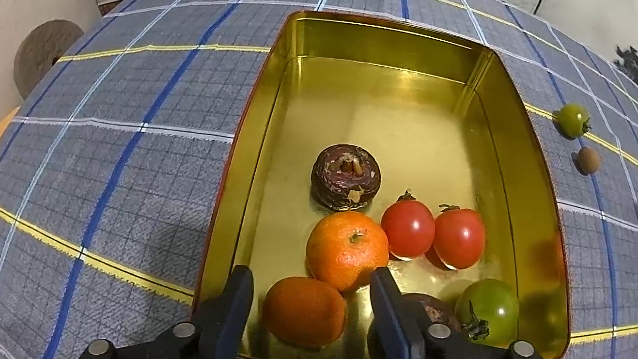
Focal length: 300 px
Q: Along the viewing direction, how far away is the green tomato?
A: about 116 mm
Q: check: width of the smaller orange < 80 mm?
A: yep
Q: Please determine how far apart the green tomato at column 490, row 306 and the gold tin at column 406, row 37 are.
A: about 203 mm
